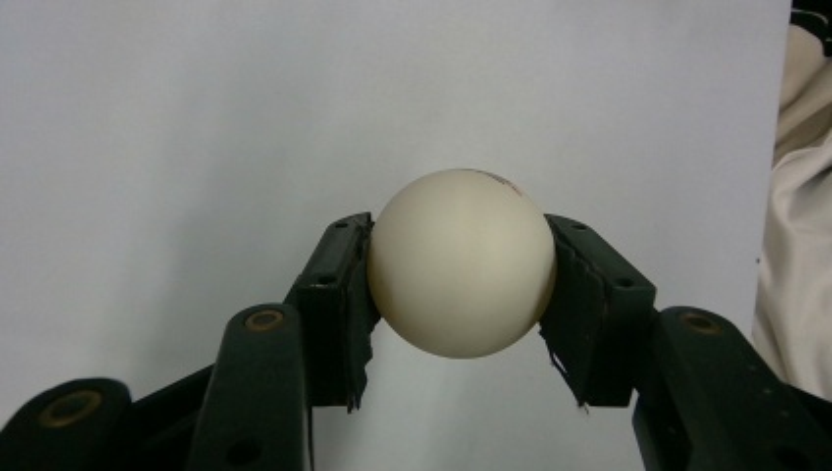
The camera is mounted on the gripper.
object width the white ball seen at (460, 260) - 0.033 m
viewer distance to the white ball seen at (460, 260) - 0.069 m
